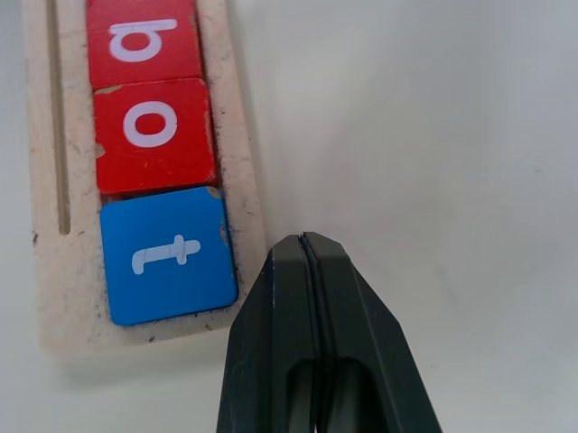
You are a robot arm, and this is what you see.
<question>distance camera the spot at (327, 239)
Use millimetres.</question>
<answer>91 mm</answer>
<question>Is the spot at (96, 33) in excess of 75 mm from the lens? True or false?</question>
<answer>True</answer>
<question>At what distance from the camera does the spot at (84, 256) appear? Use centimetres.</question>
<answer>9.0 cm</answer>
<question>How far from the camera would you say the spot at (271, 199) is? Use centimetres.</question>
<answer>11.2 cm</answer>
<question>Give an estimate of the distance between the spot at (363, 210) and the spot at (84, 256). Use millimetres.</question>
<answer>79 mm</answer>
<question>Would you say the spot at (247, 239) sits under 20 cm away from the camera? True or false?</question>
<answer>True</answer>
